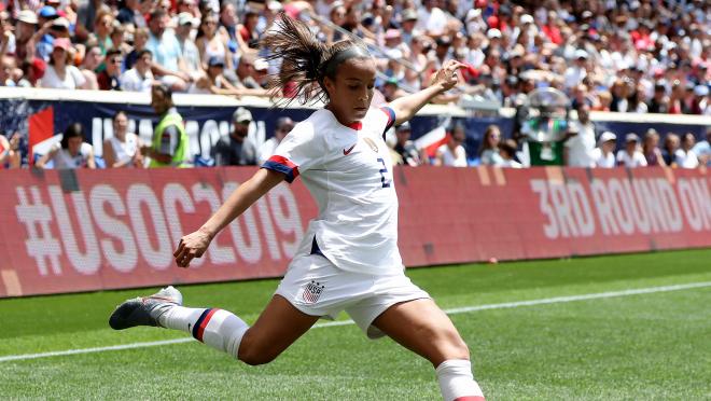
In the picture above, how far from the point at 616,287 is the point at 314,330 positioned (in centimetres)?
509

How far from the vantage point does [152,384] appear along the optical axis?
306 inches

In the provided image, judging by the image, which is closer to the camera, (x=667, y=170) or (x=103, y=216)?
(x=103, y=216)

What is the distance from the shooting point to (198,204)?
14586 millimetres

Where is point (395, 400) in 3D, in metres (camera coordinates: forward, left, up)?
(7.32, -0.23, -1.13)

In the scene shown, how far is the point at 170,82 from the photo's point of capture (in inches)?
679

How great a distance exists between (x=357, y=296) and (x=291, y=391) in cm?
206

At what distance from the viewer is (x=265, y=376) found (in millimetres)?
8219

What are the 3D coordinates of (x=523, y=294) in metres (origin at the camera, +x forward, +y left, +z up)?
(13.66, -1.77, -0.99)

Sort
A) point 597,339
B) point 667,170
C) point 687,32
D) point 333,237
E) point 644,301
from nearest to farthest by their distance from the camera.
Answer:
point 333,237 → point 597,339 → point 644,301 → point 667,170 → point 687,32

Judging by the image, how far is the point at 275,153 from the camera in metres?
5.70

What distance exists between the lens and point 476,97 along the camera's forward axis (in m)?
21.7

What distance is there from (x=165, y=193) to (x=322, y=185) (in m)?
8.72

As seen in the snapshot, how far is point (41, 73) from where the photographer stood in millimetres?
16000

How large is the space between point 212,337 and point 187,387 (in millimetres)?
1594

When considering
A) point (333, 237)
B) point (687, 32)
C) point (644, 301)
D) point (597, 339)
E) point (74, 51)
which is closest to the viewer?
point (333, 237)

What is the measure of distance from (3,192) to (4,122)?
2.32 m

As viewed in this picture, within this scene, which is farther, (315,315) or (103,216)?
(103,216)

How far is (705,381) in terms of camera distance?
26.7ft

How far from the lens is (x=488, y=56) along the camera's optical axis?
79.7ft

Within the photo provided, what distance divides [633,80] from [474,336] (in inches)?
715

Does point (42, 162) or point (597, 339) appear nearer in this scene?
point (597, 339)

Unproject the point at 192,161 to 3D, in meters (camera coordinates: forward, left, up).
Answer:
(16.34, 2.06, 0.50)
